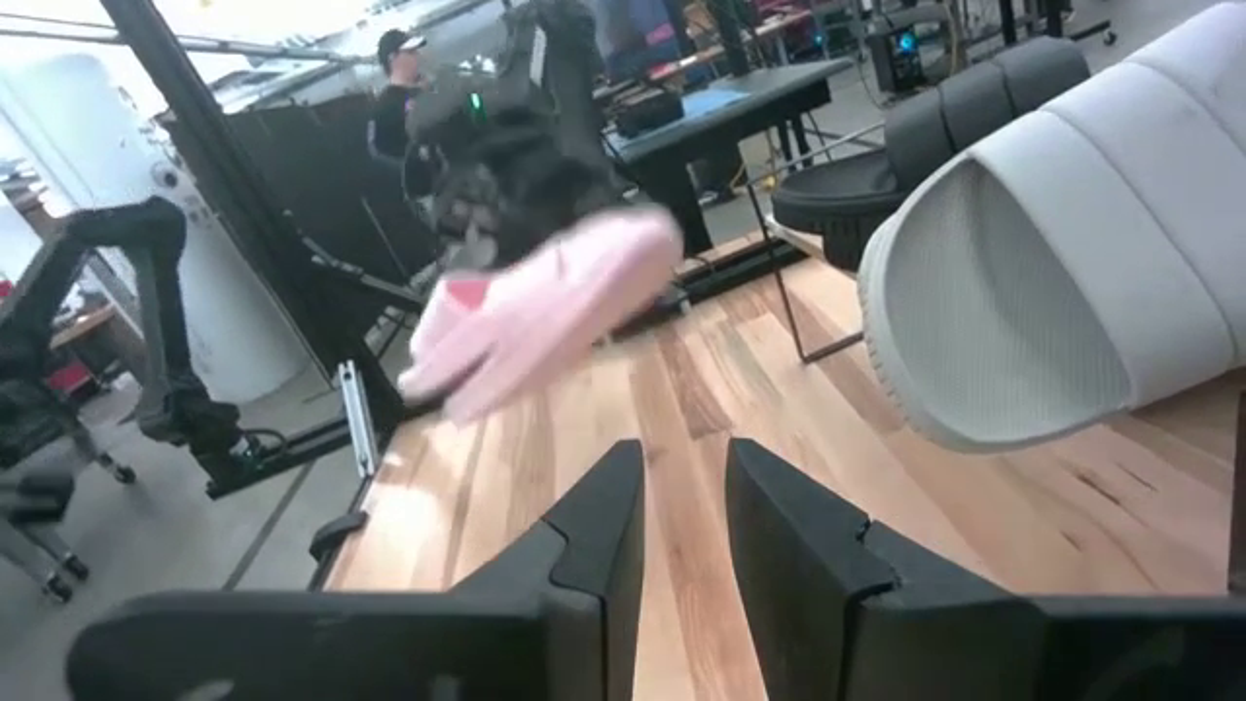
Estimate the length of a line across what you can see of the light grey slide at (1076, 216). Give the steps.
Physical size ≈ 9.1 cm
Edge pixels: (1020, 120), (1177, 391)
Apparent size = √((1177 − 1020)² + (391 − 120)²) = 313 px
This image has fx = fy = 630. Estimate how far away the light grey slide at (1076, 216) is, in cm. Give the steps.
Depth = focal length × physical size / apparent size = 630 × 9.1 / 313 = 18.3 cm
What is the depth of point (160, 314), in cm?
77.3
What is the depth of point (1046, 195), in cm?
18.1
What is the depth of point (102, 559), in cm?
298.8
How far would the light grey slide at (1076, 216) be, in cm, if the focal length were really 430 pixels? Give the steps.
Depth = focal length × physical size / apparent size = 430 × 9.1 / 313 = 12.5 cm
